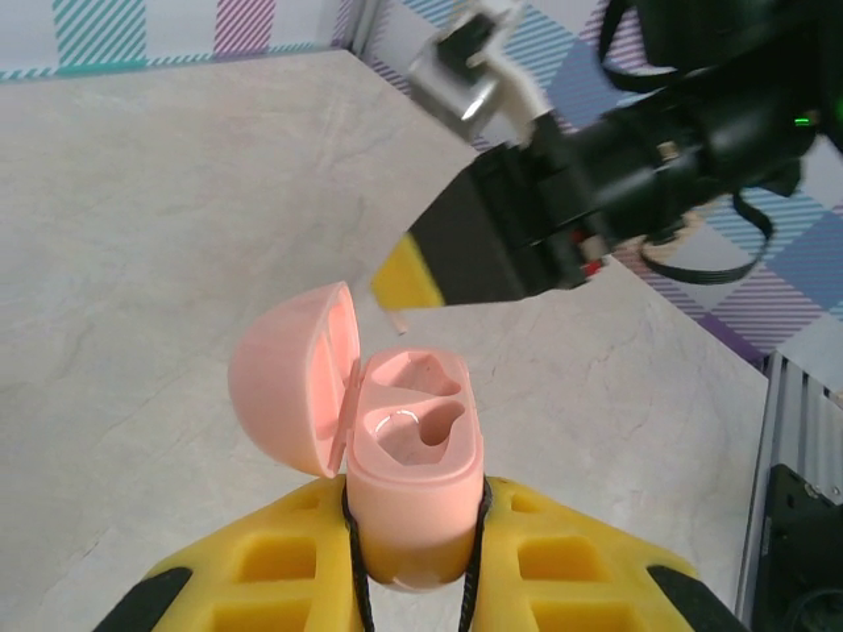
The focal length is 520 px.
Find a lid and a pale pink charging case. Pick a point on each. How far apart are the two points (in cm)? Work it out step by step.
Lid: pixel (294, 362), depth ≈ 7.1 cm
Pale pink charging case: pixel (399, 415), depth ≈ 8.2 cm
Difference in the image plane ≈ 1.7 cm
Depth difference = 8.2 − 7.1 = 1.1 cm
Total distance = √(difference in the image plane² + depth difference²) = √(1.7² + 1.1²) = 2.0 cm
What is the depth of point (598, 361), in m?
0.501
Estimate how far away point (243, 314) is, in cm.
37.6
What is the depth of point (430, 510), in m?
0.067
